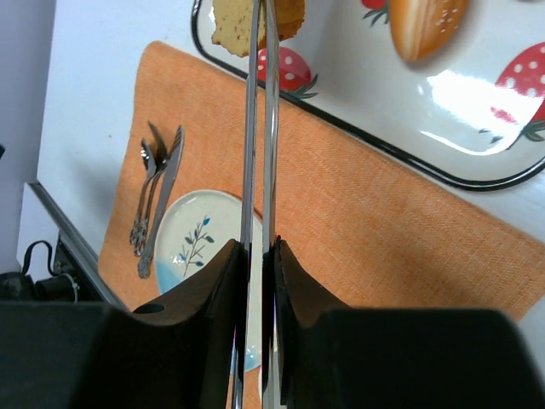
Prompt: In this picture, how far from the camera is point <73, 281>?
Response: Approximately 606 millimetres

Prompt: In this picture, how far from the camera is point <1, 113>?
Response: Approximately 648 millimetres

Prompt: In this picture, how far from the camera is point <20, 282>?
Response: Approximately 528 millimetres

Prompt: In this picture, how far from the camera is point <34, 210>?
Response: Approximately 730 millimetres

